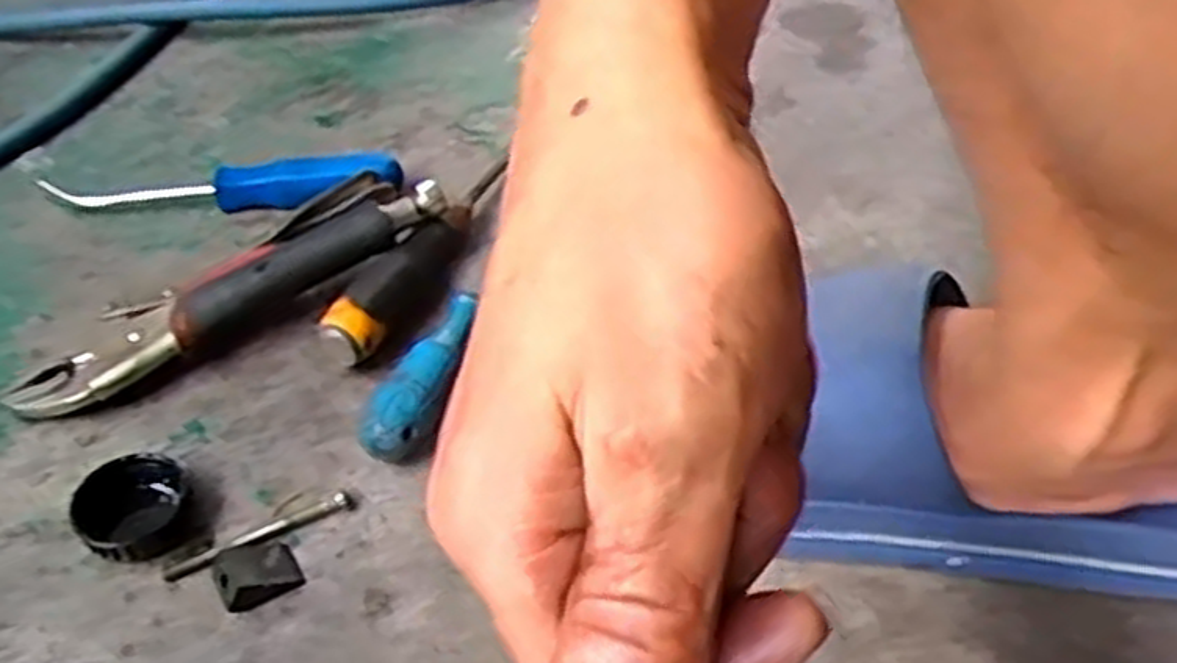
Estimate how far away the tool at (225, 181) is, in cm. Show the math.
Opposite edges: (54, 199), (403, 169)
Actual span parallel to the image plane ≈ 19.2 cm
Span in pixels = √((403 − 54)² + (199 − 169)²) = 350 px
Focal length ≈ 1090 px
Depth = focal length × actual span ÷ span in pixels = 1090 × 19.2 ÷ 350 = 59.8 cm
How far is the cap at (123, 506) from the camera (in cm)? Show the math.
Opposite edges: (69, 506), (190, 506)
Actual span parallel to the image plane ≈ 4.9 cm
Span in pixels = 190 − 69 = 121 px
Depth = focal length × actual span ÷ span in pixels = 1090 × 4.9 ÷ 121 = 44.1 cm
